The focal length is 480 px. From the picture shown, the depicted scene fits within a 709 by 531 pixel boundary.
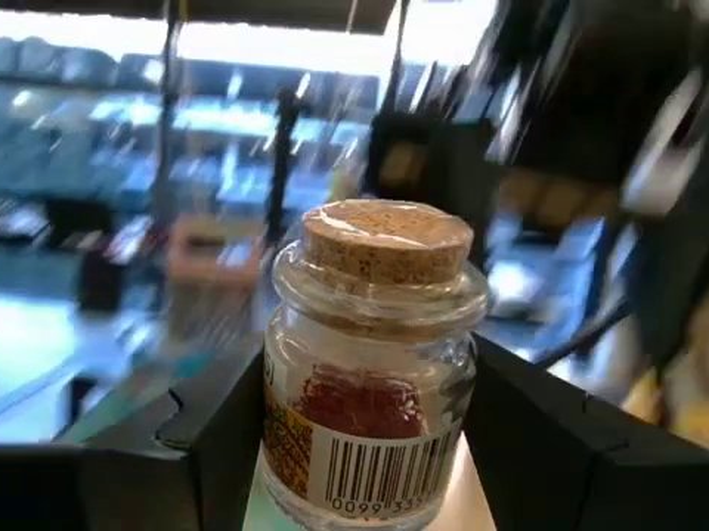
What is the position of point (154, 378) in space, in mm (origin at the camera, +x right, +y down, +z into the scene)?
(-195, 110, 447)

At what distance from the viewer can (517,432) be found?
7.7 cm

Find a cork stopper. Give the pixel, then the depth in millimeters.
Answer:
(387, 245), 78 millimeters

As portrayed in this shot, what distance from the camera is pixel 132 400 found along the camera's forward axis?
0.45m

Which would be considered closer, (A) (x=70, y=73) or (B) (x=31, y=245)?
(B) (x=31, y=245)

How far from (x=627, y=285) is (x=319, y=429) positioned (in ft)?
0.62

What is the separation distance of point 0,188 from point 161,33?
1574 mm

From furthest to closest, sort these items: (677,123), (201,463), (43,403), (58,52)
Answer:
(58,52)
(43,403)
(677,123)
(201,463)

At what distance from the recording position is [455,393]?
0.280 feet

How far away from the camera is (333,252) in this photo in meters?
0.08

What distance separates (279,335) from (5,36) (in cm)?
392.6

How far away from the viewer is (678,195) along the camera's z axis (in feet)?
0.71

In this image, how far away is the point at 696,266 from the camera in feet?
0.66

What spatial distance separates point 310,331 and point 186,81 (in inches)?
135.11

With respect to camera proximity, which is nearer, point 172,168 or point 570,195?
point 570,195

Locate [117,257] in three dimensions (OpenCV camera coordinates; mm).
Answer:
(-1021, -35, 1972)

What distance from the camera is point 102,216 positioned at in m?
2.06

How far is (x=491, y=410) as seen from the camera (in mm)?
86
